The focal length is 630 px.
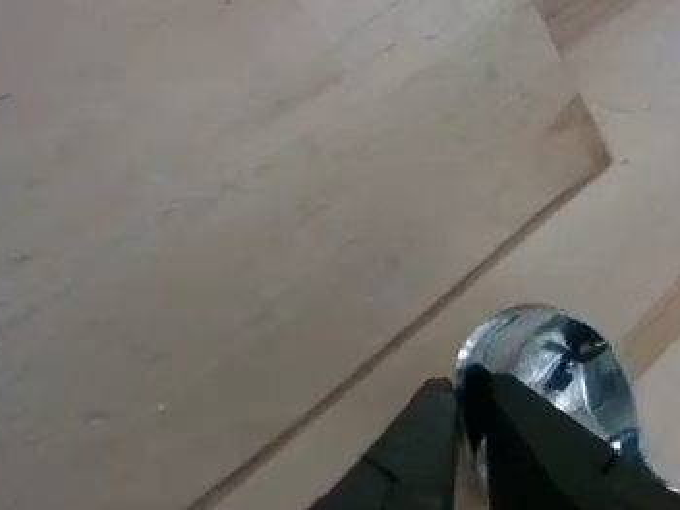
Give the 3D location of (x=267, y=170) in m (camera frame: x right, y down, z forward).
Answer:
(-0.011, -0.014, 0.105)

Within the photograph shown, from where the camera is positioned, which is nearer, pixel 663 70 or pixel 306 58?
pixel 306 58

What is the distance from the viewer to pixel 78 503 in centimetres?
9.4

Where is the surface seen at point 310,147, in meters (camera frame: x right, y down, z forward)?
(-0.005, -0.018, 0.108)

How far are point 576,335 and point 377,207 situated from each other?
50mm

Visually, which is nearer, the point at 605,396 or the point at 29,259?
the point at 29,259

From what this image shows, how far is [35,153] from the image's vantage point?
0.093m

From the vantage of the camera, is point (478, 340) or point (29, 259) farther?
point (478, 340)

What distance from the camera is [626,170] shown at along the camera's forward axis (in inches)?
5.31

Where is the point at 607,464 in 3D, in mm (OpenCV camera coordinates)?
(31, 24, 67)

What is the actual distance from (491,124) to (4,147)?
0.268ft

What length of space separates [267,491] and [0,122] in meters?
0.068

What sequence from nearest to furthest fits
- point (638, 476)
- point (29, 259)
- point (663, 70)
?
1. point (638, 476)
2. point (29, 259)
3. point (663, 70)

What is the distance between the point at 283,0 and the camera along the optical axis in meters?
0.106

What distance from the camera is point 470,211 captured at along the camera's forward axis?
119 mm

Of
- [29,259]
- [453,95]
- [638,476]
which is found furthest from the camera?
[453,95]

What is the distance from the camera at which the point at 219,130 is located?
102mm

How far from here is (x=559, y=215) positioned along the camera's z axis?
0.128 m

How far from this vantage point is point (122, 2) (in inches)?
3.84

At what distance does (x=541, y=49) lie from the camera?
0.126 m

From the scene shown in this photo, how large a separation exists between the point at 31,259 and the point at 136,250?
0.045 ft
